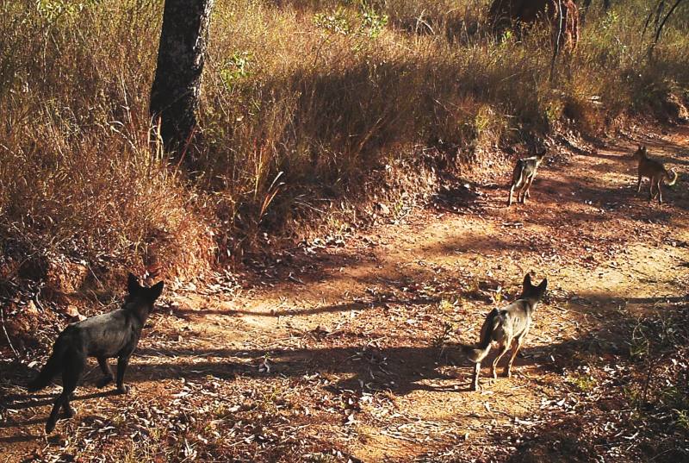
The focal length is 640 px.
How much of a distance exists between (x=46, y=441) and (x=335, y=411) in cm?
196

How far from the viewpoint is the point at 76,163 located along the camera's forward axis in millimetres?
5633

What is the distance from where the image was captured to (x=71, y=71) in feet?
22.1

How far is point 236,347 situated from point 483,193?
5237 mm

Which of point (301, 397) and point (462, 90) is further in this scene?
point (462, 90)

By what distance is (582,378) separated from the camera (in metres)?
5.59

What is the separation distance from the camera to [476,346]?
5180mm

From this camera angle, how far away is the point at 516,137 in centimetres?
1093

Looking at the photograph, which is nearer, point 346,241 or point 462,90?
point 346,241

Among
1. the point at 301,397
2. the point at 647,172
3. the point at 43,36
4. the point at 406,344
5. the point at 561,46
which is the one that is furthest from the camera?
the point at 561,46

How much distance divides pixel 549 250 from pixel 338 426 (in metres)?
4.60

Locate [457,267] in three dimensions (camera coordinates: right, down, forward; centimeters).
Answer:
(131, 42, 745)

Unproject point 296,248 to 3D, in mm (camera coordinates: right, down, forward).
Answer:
(-538, 194, 7230)

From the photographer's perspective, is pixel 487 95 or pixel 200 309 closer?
pixel 200 309

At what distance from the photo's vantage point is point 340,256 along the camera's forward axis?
7.32m

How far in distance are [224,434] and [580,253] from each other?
5.59 m

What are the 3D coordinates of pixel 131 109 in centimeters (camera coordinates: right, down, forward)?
(-217, -123, 653)

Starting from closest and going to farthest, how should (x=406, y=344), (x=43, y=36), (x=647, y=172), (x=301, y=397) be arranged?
(x=301, y=397) < (x=406, y=344) < (x=43, y=36) < (x=647, y=172)

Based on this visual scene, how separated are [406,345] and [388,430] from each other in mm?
1280

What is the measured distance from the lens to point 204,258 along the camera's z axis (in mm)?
6445

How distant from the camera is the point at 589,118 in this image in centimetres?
1245

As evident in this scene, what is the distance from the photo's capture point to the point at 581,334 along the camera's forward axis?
634 centimetres

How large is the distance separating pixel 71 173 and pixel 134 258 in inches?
35.9
